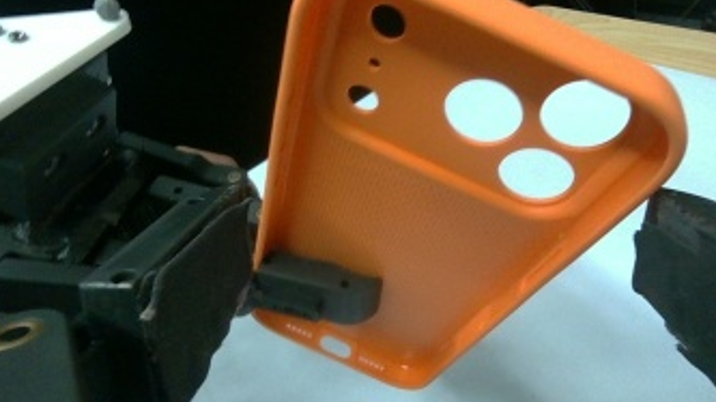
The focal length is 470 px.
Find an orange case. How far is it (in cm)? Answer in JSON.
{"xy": [390, 203], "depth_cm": 12.9}
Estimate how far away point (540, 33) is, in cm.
8.2
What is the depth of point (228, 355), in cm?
31.9
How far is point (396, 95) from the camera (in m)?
0.108
